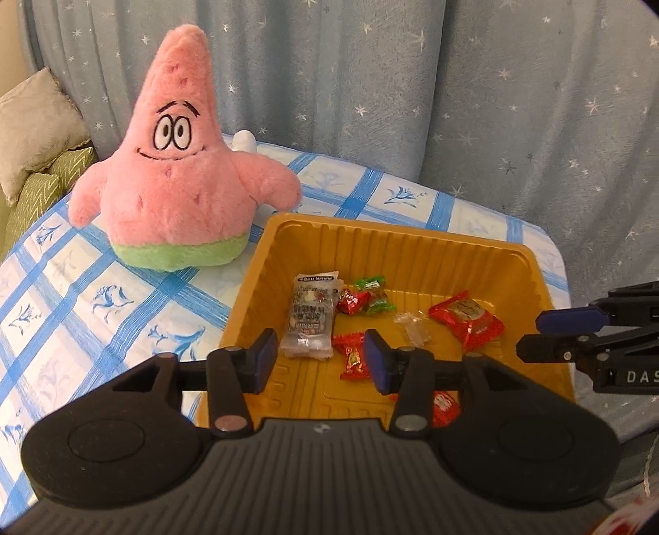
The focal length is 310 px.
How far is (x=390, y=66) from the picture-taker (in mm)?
340

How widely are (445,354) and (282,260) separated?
0.584 feet

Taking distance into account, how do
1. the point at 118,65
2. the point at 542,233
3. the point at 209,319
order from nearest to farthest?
1. the point at 209,319
2. the point at 542,233
3. the point at 118,65

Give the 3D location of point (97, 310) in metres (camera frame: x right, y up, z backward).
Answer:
(-0.254, -0.056, -0.277)

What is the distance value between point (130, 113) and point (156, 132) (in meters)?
0.66

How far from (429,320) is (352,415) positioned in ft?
0.41

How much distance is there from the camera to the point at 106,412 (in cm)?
5.3

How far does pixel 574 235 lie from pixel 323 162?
0.47 m

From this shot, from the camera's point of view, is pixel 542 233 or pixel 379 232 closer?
pixel 379 232

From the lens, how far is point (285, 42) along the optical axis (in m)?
0.47

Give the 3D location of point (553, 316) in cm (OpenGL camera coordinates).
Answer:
(16.8, -4.1, -17.3)

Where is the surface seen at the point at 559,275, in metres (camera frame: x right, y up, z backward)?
(0.333, -0.021, -0.334)

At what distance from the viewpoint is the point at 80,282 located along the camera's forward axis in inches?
11.84

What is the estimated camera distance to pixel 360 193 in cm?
43.2

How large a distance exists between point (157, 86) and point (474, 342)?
1.197 feet

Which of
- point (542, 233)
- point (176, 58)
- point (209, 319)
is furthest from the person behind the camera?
point (542, 233)

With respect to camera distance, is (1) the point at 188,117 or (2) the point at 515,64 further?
(2) the point at 515,64

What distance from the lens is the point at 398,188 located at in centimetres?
44.3

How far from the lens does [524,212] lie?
16.88 inches

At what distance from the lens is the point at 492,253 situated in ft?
0.90

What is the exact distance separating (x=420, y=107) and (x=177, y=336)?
41.1cm

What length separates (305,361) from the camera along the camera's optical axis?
10.15 inches

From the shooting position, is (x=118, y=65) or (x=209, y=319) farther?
(x=118, y=65)
